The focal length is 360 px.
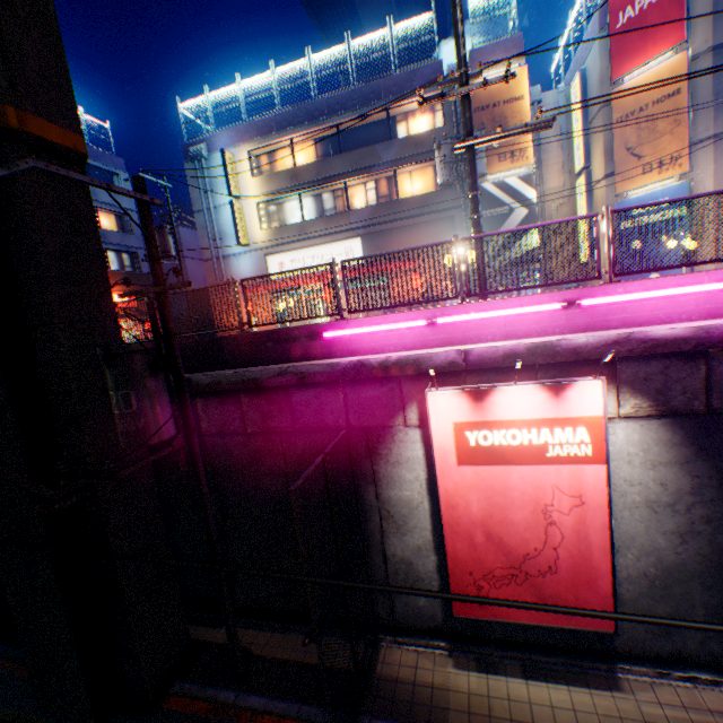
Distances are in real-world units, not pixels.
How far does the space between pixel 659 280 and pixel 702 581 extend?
16.9ft

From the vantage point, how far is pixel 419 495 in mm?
7316

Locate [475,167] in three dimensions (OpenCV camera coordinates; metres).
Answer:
(2.28, -3.89, 7.26)

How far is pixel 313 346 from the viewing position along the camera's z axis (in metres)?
7.74

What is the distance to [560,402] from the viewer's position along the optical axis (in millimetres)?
5684

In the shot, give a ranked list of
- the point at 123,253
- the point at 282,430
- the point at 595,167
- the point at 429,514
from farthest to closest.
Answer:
the point at 123,253
the point at 595,167
the point at 282,430
the point at 429,514

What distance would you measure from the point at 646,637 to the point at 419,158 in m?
19.9

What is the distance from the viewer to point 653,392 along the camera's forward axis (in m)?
5.87

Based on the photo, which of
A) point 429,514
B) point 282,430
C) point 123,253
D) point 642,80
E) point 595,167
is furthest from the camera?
point 123,253

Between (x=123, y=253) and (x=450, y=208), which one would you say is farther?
(x=123, y=253)

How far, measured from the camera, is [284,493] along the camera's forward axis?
8195mm

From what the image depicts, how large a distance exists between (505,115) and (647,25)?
18.2 ft

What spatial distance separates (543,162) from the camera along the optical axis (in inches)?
800

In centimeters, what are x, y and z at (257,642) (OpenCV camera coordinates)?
(-242, 650, 838)

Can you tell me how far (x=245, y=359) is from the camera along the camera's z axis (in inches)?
325

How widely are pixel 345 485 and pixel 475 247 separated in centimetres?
554

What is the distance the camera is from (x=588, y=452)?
5695 mm

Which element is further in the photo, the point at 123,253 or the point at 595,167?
the point at 123,253

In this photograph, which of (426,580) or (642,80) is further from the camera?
(642,80)

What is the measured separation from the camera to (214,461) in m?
8.56

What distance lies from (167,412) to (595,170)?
2124cm

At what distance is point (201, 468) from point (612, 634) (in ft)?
27.2

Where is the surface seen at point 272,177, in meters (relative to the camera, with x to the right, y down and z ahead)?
(-5.16, -10.69, 21.05)
